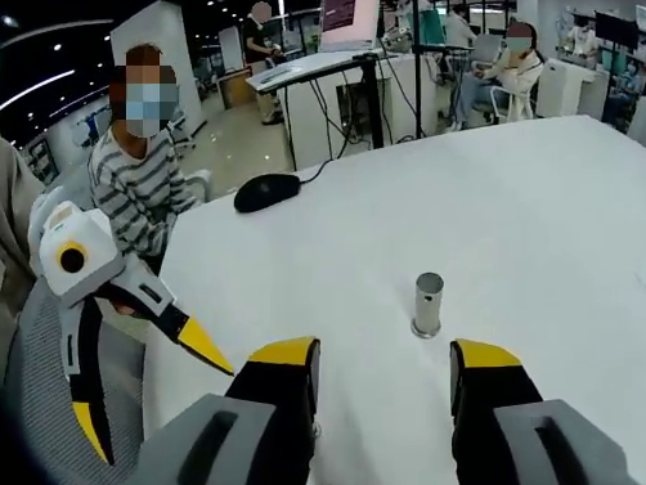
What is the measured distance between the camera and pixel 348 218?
347 millimetres

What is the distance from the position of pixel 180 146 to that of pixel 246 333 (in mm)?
4020

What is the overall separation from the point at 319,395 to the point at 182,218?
40.0 centimetres

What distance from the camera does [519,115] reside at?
1.396 metres

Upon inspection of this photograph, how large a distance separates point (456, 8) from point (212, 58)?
462.8cm

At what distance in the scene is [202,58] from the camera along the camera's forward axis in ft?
13.318

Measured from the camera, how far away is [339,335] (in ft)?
0.759

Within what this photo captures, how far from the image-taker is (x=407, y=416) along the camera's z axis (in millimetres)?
164

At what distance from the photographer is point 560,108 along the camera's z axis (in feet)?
6.004

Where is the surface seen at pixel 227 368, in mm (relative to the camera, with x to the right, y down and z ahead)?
(-84, 105, 201)

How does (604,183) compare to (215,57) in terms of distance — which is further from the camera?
(215,57)

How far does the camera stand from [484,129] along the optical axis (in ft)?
1.565

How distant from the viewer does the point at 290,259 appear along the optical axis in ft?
1.036

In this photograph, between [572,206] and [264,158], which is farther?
[264,158]

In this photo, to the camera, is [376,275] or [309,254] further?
[309,254]

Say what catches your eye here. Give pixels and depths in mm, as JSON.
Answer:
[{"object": "black mouse", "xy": [267, 191], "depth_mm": 402}]

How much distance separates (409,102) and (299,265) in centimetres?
187.5

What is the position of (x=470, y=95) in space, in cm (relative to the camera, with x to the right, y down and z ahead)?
(102.7, -106.6, 153.9)
